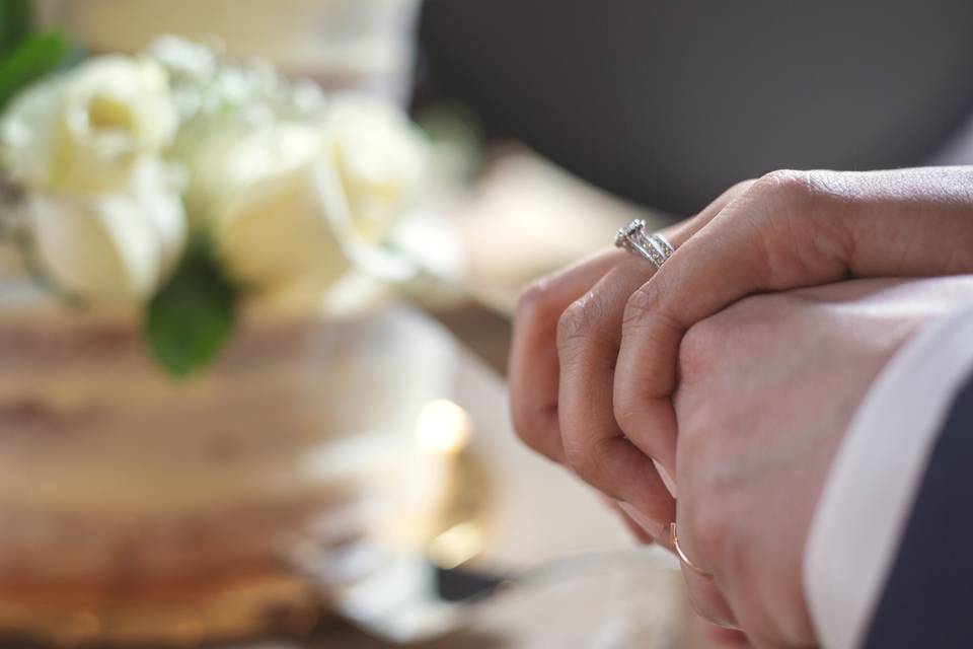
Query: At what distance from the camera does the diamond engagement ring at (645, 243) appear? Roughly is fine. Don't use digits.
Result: forty-three centimetres
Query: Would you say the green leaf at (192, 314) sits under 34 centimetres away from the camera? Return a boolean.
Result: false
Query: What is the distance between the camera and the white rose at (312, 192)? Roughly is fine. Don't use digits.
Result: fifty-five centimetres
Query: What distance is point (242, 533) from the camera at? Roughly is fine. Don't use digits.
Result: sixty-one centimetres
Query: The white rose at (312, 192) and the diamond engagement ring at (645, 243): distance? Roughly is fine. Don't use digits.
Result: sixteen centimetres
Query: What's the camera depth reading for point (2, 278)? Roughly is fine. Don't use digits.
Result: fifty-seven centimetres
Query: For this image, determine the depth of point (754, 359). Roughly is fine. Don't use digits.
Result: thirty-seven centimetres
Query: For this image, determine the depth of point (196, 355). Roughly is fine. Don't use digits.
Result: fifty-six centimetres
